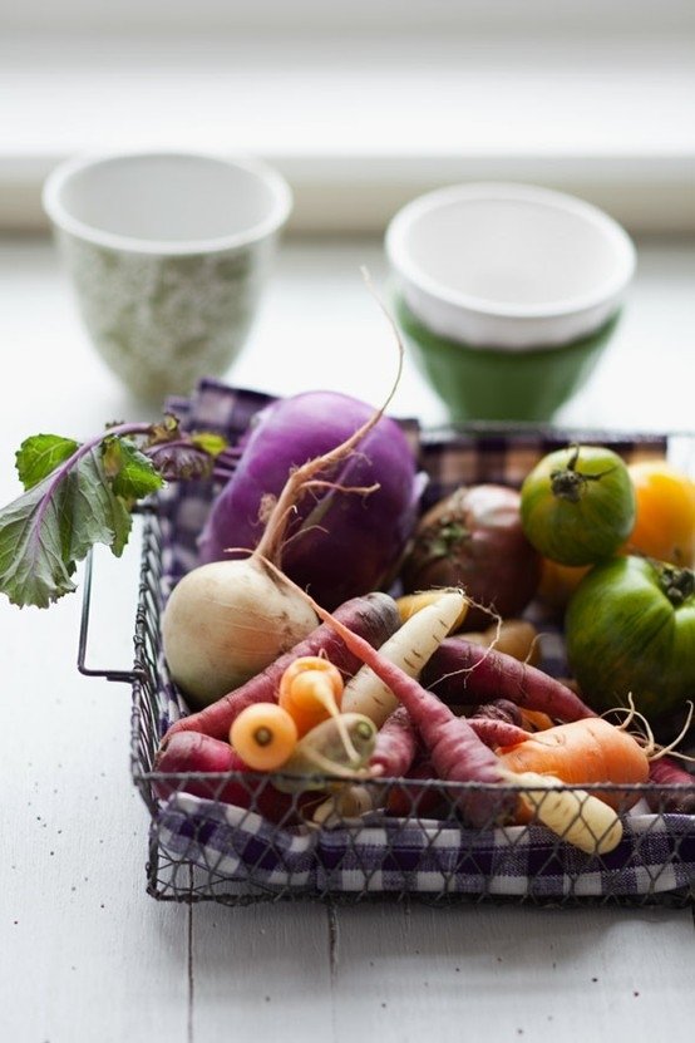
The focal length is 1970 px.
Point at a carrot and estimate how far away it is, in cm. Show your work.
Position in the image: (435, 731)
Edges: (270, 562), (506, 813)
Apparent span = sqrt((506 - 270)**2 + (813 - 562)**2) = 345 px
Actual span ~ 14.7 cm
Distance = focal length * actual span / apparent span = 1970 * 14.7 / 345 = 83.9 cm
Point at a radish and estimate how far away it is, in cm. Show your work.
Position in the image: (252, 591)
Edges: (182, 692), (400, 348)
Apparent span = sqrt((400 - 182)**2 + (692 - 348)**2) = 407 px
Actual span ~ 18.5 cm
Distance = focal length * actual span / apparent span = 1970 * 18.5 / 407 = 89.5 cm
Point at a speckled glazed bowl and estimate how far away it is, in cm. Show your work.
Position in the image: (166, 257)
Edges: (161, 152), (176, 393)
Apparent span = sqrt((176 - 161)**2 + (393 - 152)**2) = 241 px
Actual span ~ 14.0 cm
Distance = focal length * actual span / apparent span = 1970 * 14.0 / 241 = 114.4 cm
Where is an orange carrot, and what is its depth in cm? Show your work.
Position in the image: (583, 757)
Edges: (498, 751), (649, 767)
Apparent span = sqrt((649 - 498)**2 + (767 - 751)**2) = 152 px
Actual span ~ 6.7 cm
Distance = focal length * actual span / apparent span = 1970 * 6.7 / 152 = 86.8 cm
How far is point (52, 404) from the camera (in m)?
1.194
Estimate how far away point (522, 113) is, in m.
1.389
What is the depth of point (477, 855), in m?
0.843
